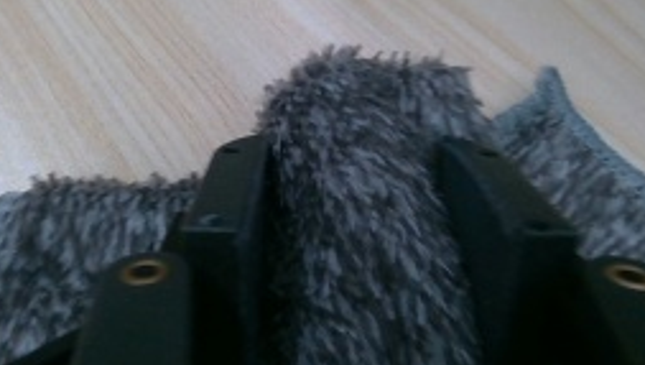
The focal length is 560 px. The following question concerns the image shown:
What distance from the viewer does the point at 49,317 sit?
76 mm

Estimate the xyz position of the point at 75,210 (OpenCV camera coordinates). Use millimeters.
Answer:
(-38, 4, 83)

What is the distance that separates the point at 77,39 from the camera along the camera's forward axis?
0.129 m

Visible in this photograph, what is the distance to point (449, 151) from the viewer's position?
8.2 cm

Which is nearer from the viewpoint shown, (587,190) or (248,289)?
(248,289)

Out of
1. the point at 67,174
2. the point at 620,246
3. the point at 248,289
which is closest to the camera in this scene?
the point at 248,289

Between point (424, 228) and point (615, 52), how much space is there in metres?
0.096

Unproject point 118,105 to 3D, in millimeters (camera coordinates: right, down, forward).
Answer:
(-46, -17, 122)

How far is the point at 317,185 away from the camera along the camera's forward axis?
0.262ft

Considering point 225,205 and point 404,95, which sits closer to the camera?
point 225,205

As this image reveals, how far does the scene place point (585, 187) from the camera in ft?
0.310

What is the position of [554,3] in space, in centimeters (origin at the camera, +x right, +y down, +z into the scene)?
(6.1, -4.7, 14.6)

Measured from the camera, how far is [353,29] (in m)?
0.137

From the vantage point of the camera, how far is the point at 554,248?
0.213 feet

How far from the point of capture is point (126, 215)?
83 millimetres

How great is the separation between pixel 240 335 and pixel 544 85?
10.0cm

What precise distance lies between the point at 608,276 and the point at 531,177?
0.034 meters

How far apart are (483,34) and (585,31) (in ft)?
0.090

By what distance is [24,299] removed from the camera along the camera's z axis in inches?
3.01

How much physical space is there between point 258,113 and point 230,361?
0.217 feet

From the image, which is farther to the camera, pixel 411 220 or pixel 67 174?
pixel 67 174

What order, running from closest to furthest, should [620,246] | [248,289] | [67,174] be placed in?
[248,289] < [620,246] < [67,174]
